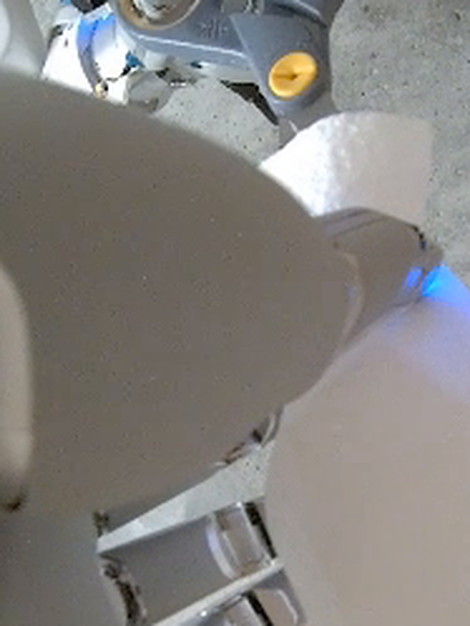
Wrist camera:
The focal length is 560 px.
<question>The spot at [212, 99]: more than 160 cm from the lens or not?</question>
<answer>no</answer>
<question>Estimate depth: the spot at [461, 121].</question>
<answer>76 cm from the camera.</answer>
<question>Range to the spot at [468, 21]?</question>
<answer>Close to 74 cm.</answer>
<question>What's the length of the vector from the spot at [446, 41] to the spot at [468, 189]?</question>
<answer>Just about 17 cm.</answer>
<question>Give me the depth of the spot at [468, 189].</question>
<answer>That's 78 cm.</answer>
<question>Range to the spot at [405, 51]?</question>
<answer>Somewhere near 76 cm.</answer>
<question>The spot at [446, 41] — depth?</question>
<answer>75 cm, roughly.</answer>
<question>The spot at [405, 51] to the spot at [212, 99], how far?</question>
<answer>Estimated: 23 cm.</answer>
